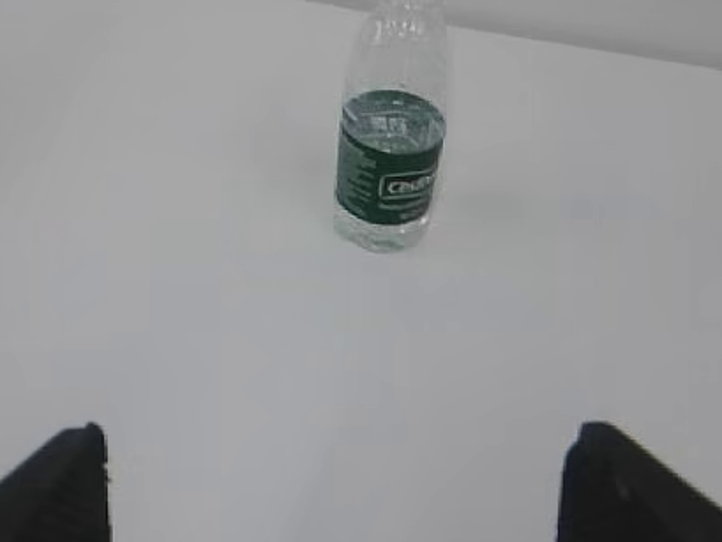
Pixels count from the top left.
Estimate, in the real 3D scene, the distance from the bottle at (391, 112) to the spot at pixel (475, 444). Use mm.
~176 millimetres
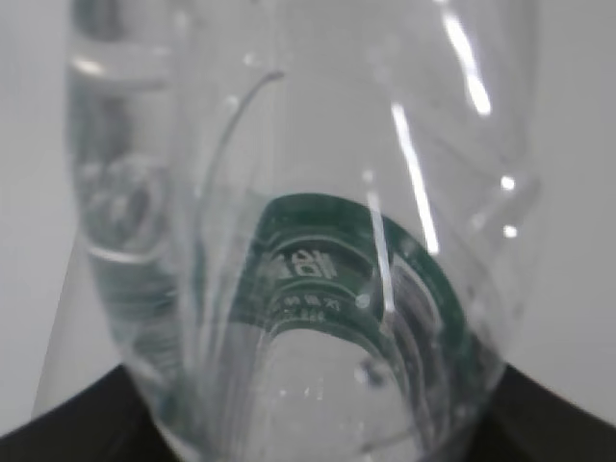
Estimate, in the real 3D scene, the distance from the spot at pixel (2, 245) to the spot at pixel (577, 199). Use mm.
~434 millimetres
